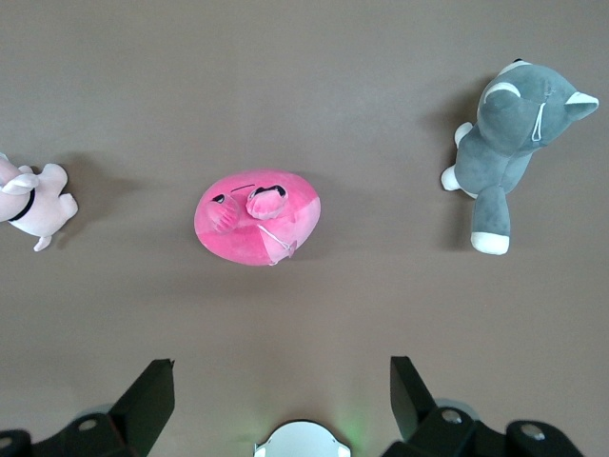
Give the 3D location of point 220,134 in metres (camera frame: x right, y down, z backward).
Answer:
(-0.144, -0.159, -0.615)

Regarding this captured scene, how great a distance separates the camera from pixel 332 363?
691mm

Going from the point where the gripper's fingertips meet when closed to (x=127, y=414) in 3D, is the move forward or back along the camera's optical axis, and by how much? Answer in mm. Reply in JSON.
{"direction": "back", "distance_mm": 50}

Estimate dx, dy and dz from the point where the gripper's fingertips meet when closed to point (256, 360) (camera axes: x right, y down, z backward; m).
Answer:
(-0.084, 0.186, -0.529)

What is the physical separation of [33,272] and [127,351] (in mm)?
222

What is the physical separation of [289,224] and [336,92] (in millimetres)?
244

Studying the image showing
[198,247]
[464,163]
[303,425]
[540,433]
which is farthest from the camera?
[303,425]

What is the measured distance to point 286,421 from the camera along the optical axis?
0.717 meters

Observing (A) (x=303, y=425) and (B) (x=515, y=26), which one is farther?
(A) (x=303, y=425)

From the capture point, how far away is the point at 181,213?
64.2cm

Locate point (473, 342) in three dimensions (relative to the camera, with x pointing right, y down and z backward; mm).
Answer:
(308, 208, -677)

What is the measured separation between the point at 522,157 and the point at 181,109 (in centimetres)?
53.0

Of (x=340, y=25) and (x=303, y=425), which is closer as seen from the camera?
(x=340, y=25)

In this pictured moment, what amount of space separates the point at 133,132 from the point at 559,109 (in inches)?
24.73

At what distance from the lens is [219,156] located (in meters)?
0.622

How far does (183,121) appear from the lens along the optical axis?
0.612m

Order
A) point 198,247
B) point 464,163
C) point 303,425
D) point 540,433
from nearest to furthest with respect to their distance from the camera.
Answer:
point 540,433 → point 464,163 → point 198,247 → point 303,425

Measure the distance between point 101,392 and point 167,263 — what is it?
305 millimetres

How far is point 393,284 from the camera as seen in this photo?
0.659m

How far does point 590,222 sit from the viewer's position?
628mm

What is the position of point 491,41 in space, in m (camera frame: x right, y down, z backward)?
(0.292, -0.298, -0.577)

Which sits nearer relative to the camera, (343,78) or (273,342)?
(343,78)

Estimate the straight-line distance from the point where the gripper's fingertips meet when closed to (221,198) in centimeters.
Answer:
33.1

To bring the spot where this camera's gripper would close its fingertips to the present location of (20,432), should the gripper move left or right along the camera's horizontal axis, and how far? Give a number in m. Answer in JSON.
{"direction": "left", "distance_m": 0.067}

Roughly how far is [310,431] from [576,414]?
1.673 feet

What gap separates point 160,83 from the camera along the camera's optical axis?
601 mm

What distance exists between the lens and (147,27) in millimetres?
585
